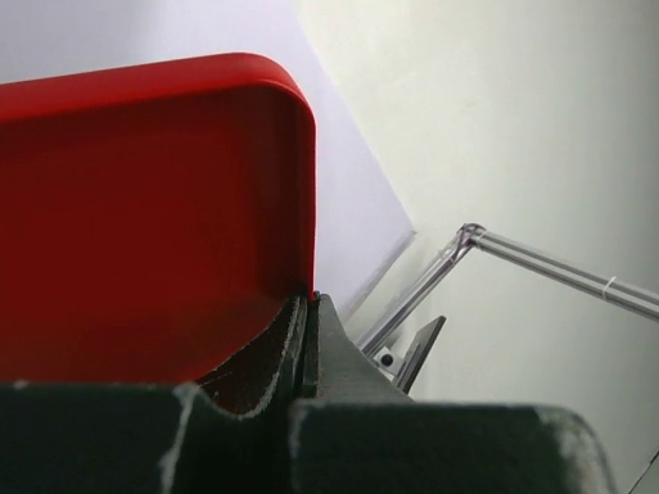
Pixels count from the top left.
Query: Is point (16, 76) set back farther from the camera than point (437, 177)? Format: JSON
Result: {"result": false}
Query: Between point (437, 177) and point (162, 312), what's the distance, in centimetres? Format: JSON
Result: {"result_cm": 96.7}
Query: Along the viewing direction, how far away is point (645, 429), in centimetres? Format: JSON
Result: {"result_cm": 213.5}
